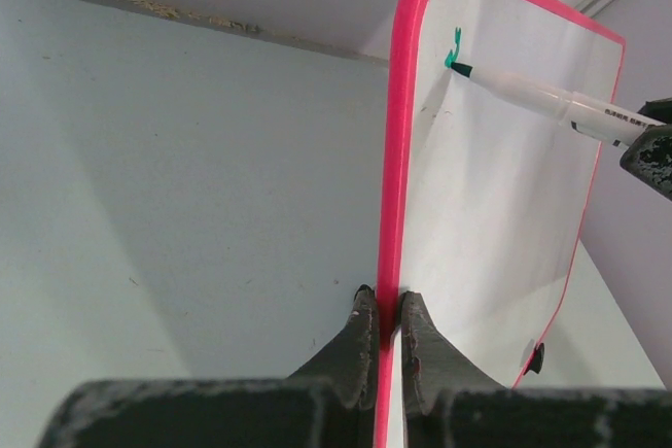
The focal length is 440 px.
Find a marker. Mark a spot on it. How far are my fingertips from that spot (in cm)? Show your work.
Where the fingertips would meet: at (394, 303), depth ≈ 14.9 cm
Marker: at (612, 125), depth ≈ 12.5 cm
Ahead = object depth - fingertip depth = 12.5 - 14.9 = -2.4 cm
Right of the fingertips ≈ 6.2 cm
Down from the fingertips ≈ -5.3 cm
Distance = √(ahead² + right² + down²) = √((-2.4)² + 6.2² + (-5.3)²) = 8.5 cm
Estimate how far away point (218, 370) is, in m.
0.260
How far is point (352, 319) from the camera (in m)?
0.115
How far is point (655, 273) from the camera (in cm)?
76.9
